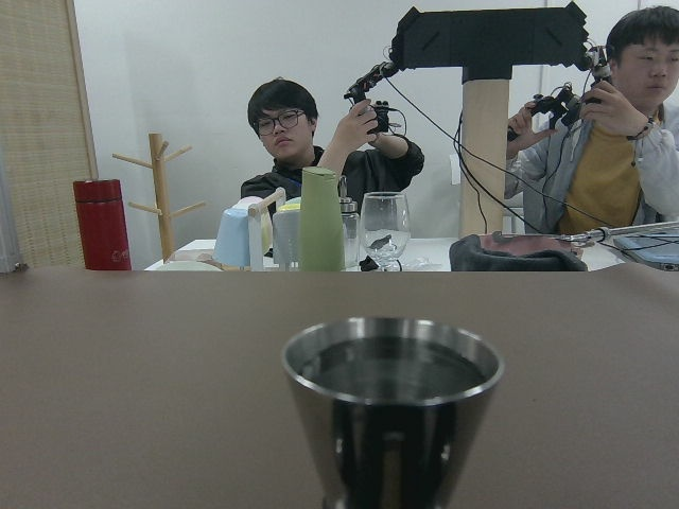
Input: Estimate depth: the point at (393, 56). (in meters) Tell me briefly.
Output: The camera is 1.180 metres from the point at (393, 56).
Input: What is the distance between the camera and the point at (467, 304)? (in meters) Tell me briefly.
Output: Around 0.524 metres.
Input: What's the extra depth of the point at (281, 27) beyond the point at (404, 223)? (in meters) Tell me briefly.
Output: Depth difference is 1.598 metres.
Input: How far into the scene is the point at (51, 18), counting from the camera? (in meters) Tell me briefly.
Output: Maybe 1.540 metres.
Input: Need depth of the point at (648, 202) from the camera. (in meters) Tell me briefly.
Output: Roughly 1.216 metres from the viewpoint.
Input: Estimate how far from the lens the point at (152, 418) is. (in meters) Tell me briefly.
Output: Estimated at 0.329 metres.
